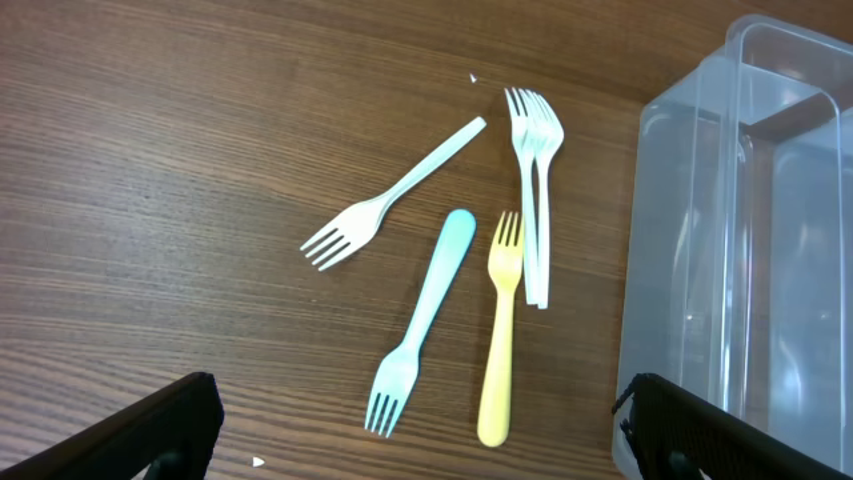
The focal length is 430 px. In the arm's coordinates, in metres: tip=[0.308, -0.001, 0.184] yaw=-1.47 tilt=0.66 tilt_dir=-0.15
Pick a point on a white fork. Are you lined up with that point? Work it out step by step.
White fork: at (348, 232)
Spot straight below the gripper: (367, 342)
Gap right in the image ≈ -0.015 m
Gap up in the image ≈ 0.072 m
Image right, in the arm's axes = (cos(yaw), sin(yaw)) = (cos(-1.47), sin(-1.47)) = (0.101, -0.995)
Image up, in the arm's axes = (-sin(yaw), cos(yaw)) = (0.995, 0.101)
Move = gap right * image right + gap up * image up = -0.015 * (0.101, -0.995) + 0.072 * (0.995, 0.101) = (0.070, 0.022) m
New position = tip + move = (0.308, -0.001) + (0.070, 0.022) = (0.378, 0.021) m
Length of the move = sqrt(0.070^2 + 0.022^2) = 0.073 m
Lined up (within 0.02 m)? 0.073 >= 0.02, so no
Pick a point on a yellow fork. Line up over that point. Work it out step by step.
Yellow fork: at (508, 244)
Spot straight below the gripper: (367, 342)
Gap right in the image ≈ 0.098 m
Gap up in the image ≈ 0.069 m
Image right, in the arm's axes = (cos(yaw), sin(yaw)) = (cos(-1.47), sin(-1.47)) = (0.101, -0.995)
Image up, in the arm's axes = (-sin(yaw), cos(yaw)) = (0.995, 0.101)
Move = gap right * image right + gap up * image up = 0.098 * (0.101, -0.995) + 0.069 * (0.995, 0.101) = (0.079, -0.091) m
New position = tip + move = (0.308, -0.001) + (0.079, -0.091) = (0.387, -0.092) m
Length of the move = sqrt(0.079^2 + (-0.091)^2) = 0.121 m
Lined up already (within 0.02 m)? 0.121 >= 0.02, so no
